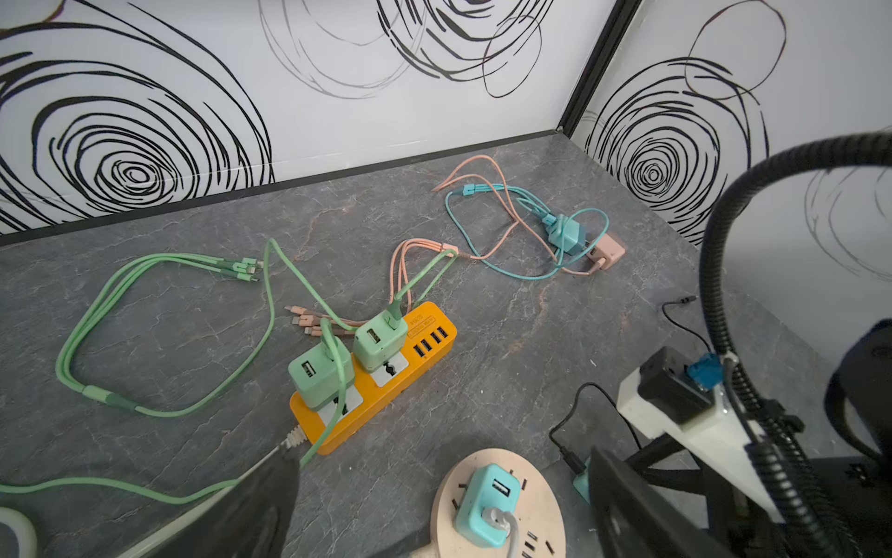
Vertical direction of the orange power strip located at (379, 386) from the teal charger block located at (494, 489) in the frame: up
The plug located at (311, 368) is the target; the vertical direction the teal charger block located at (494, 489) needs to travel in the image is up.
Measured against the plug located at (311, 368), the teal charger block located at (494, 489) falls to the right in the image.
Horizontally, the gripper falls on this side of the orange power strip located at (379, 386) in the photo: right
